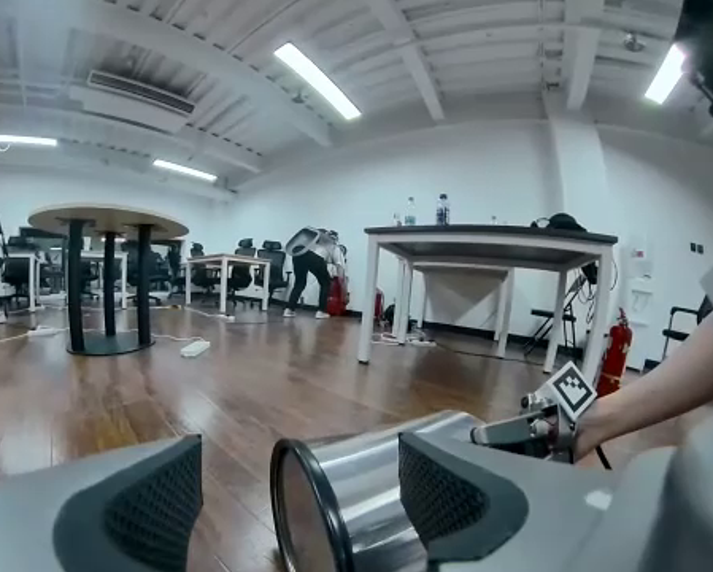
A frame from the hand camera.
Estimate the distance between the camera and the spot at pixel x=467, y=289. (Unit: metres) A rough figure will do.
2.9
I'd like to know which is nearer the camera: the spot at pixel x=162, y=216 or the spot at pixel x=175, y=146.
spot at pixel x=162, y=216
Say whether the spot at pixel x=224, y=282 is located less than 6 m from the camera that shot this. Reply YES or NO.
YES
